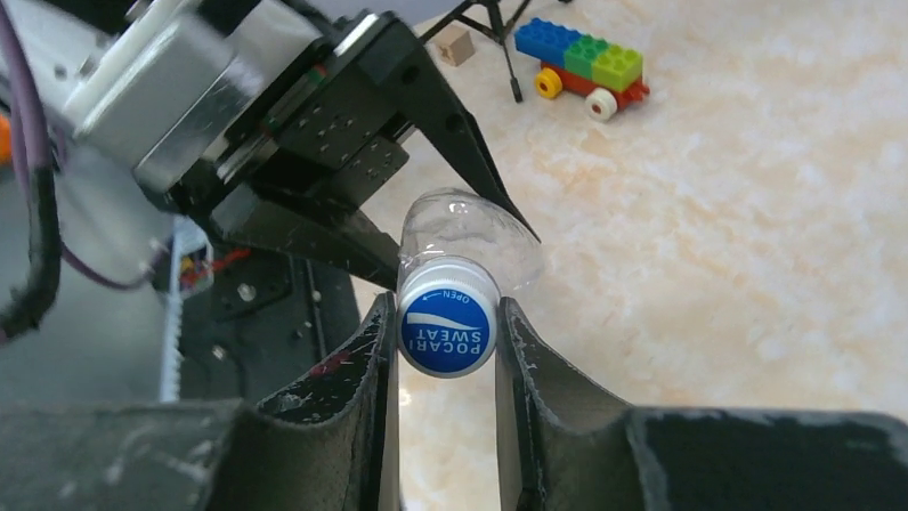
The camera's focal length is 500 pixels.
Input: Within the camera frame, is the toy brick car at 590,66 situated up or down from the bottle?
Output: up
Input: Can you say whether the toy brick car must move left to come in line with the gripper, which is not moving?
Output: yes
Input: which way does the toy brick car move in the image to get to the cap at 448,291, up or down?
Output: down
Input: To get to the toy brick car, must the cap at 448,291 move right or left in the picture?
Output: right
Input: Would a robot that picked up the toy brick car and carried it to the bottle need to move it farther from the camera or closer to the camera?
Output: closer
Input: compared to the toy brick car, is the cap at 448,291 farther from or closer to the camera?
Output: closer
